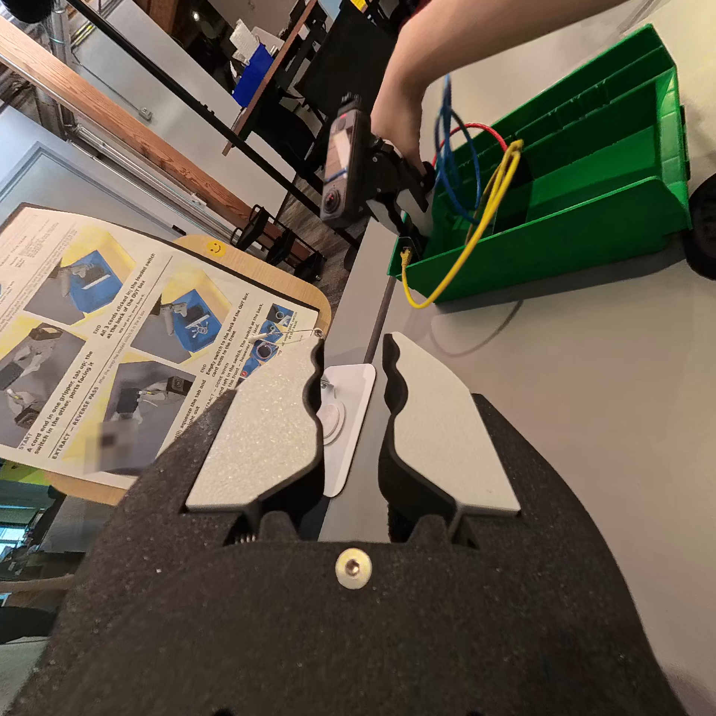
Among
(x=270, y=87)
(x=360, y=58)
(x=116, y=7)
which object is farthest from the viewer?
(x=116, y=7)

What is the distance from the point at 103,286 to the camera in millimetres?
360

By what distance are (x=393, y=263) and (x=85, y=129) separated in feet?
16.268

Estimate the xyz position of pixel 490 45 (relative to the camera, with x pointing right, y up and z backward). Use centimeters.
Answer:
(11.7, 27.5, -26.4)

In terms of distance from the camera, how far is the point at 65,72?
2.043 meters

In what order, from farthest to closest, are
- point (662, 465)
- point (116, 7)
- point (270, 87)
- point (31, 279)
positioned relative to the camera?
1. point (116, 7)
2. point (270, 87)
3. point (31, 279)
4. point (662, 465)

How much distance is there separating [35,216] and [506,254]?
602 millimetres

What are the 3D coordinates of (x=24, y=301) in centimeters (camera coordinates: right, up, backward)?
(-38.2, 6.5, -34.4)

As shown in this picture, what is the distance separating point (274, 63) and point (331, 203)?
2312mm

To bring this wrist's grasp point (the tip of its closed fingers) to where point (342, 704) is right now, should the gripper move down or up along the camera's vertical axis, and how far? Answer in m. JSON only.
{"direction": "down", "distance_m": 0.051}

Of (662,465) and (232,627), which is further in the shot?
(662,465)

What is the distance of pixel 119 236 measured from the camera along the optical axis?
37.9 centimetres

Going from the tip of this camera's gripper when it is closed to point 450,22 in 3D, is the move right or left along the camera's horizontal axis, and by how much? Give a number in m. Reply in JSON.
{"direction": "right", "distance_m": 0.081}

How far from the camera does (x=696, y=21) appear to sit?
372 millimetres

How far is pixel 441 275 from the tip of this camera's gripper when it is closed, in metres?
0.303

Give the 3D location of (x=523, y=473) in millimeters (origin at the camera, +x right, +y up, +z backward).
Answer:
(38, -27, -70)

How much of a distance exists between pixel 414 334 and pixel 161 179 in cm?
487.4

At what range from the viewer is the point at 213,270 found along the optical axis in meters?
0.404

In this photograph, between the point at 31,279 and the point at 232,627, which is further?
the point at 31,279

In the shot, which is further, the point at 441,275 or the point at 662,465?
the point at 441,275

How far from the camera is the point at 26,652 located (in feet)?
10.139

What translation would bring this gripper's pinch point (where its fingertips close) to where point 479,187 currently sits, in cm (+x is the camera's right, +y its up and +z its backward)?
(17.3, 23.3, -28.2)

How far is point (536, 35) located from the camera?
258 mm

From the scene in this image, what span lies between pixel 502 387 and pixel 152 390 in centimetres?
40.8

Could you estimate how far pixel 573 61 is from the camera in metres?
0.541

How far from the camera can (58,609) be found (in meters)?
3.548

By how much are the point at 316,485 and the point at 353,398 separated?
454 millimetres
